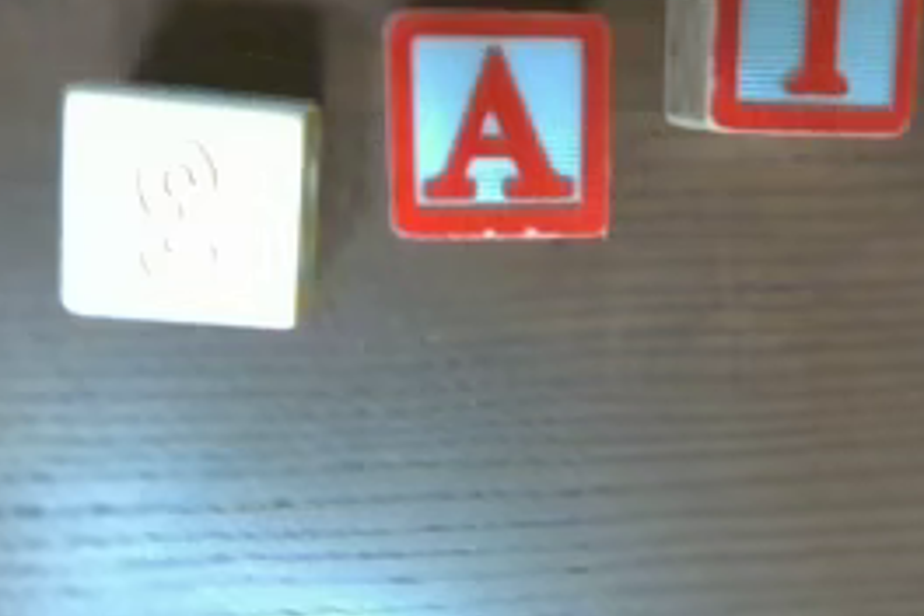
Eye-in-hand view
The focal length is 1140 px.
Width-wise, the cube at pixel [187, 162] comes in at 31 millimetres.
